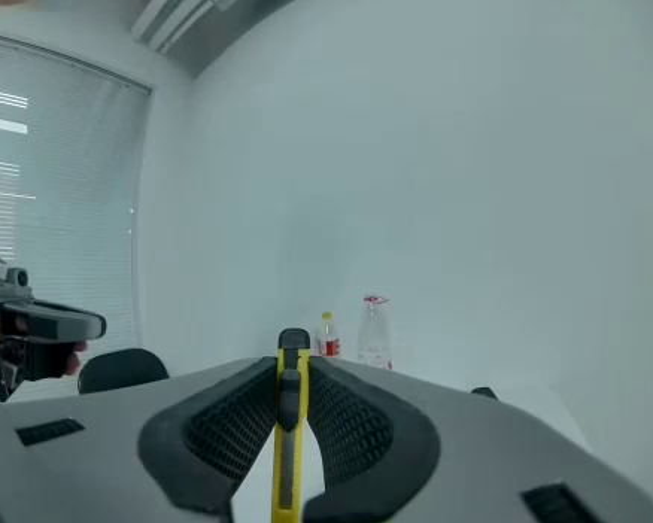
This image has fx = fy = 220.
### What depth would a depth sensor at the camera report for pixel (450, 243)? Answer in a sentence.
The range from the camera to pixel (450, 243) is 57.9 cm.

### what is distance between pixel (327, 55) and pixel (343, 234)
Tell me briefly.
Straight-line distance, pixel (327, 55) to pixel (343, 234): 77.8 cm.

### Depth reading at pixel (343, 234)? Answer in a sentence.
Along the camera's viewing axis, pixel (343, 234) is 71.8 cm out.

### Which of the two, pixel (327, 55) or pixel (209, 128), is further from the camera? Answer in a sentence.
Between pixel (327, 55) and pixel (209, 128), the object deeper in the scene is pixel (209, 128).

